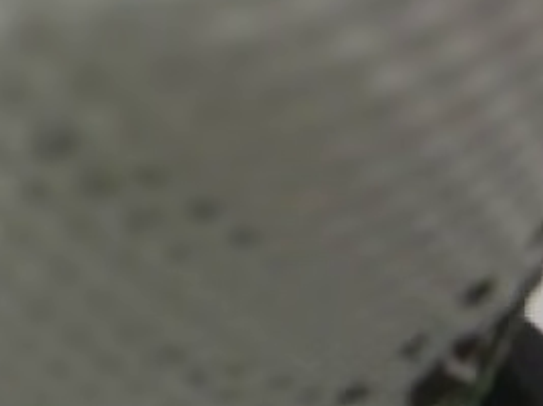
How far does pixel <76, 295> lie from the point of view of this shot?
0.062 m
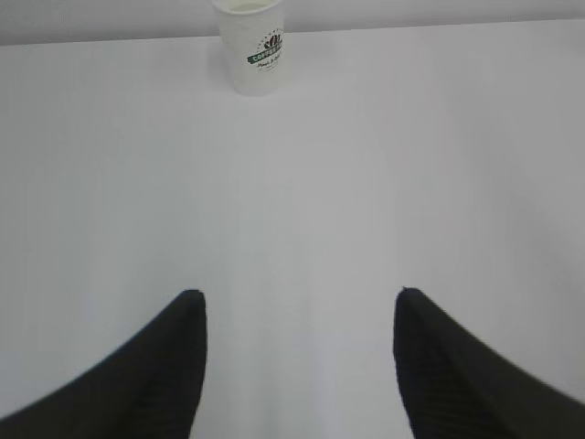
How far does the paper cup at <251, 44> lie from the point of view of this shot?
0.482 m
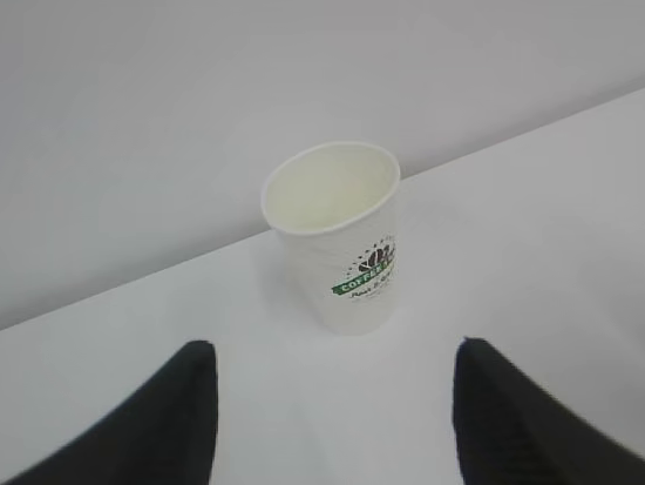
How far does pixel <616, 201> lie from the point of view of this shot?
0.456 m
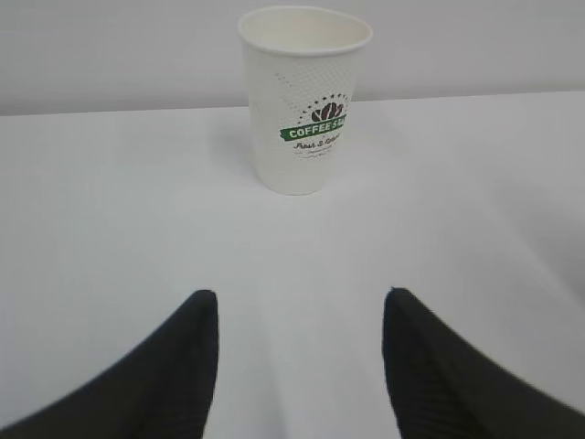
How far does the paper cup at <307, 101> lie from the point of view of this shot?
0.286 m
